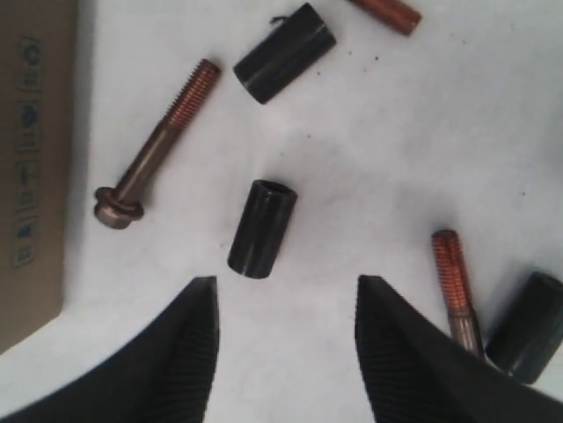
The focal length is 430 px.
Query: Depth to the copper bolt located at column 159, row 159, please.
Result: 162 mm
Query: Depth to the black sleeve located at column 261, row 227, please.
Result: 153 mm
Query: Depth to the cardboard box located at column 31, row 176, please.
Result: 161 mm
